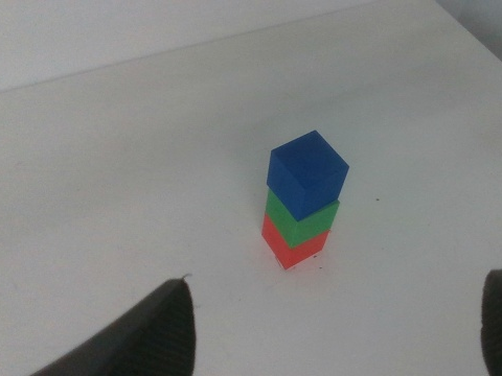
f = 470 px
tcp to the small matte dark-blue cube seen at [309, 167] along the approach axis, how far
0.284 m
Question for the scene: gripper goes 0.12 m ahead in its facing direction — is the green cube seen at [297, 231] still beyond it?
yes
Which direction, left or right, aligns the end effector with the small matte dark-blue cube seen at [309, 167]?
left
